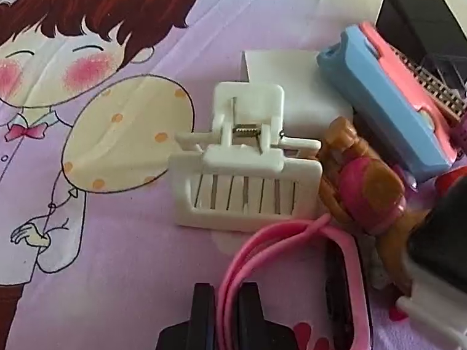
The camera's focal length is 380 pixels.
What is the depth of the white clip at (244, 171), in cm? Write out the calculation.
Physical size ≈ 5.2 cm
Edge pixels: (241, 230), (250, 83)
Size in pixels = sqrt((250 - 241)^2 + (230 - 83)^2) = 147 px
Distance from the camera = focal length * physical size / size in pixels = 380 * 5.2 / 147 = 13.4 cm
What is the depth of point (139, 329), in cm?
12.5
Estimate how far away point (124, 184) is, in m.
0.155
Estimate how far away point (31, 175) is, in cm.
15.9
